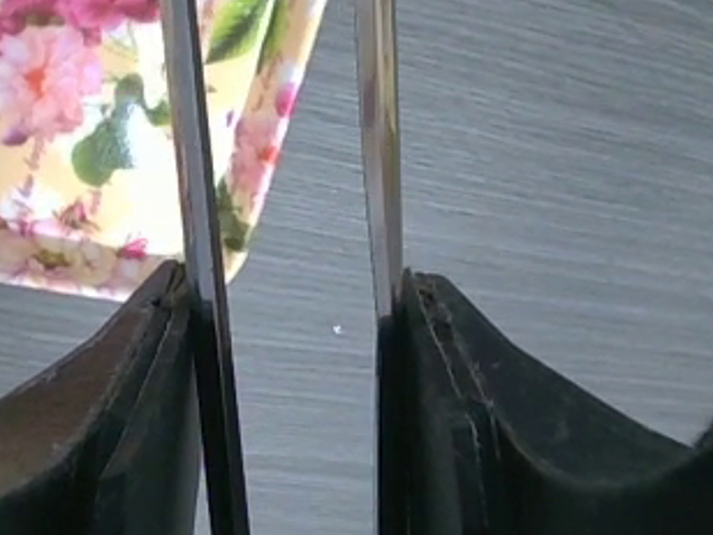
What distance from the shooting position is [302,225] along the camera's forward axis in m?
0.294

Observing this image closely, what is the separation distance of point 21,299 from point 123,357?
0.202m

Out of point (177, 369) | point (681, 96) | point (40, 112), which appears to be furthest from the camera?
point (681, 96)

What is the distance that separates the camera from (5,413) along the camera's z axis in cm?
8.4

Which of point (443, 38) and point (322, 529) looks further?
point (322, 529)

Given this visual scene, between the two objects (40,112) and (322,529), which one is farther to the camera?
(322,529)

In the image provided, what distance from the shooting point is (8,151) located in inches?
10.10

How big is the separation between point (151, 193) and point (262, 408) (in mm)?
93

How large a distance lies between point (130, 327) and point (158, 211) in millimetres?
174

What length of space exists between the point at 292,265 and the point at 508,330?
8.5 cm

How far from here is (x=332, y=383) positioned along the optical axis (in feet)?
1.071

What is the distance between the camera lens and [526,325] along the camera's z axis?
334mm

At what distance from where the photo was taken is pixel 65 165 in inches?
10.34

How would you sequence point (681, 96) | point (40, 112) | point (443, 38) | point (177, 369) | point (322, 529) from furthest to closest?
1. point (322, 529)
2. point (681, 96)
3. point (443, 38)
4. point (40, 112)
5. point (177, 369)

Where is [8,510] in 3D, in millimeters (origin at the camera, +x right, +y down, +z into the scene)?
(-16, 11, 43)

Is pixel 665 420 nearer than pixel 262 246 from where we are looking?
No

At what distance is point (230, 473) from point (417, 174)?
0.183m

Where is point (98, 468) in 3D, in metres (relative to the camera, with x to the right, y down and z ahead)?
(-0.020, 0.015, 0.070)

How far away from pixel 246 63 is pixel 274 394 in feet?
0.395

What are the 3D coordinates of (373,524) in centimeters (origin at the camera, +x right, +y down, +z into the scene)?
(0.6, 9.8, 36.2)

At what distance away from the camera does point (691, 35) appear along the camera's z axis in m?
0.294

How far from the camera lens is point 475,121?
0.291 m

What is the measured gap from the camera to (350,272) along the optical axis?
0.307 meters
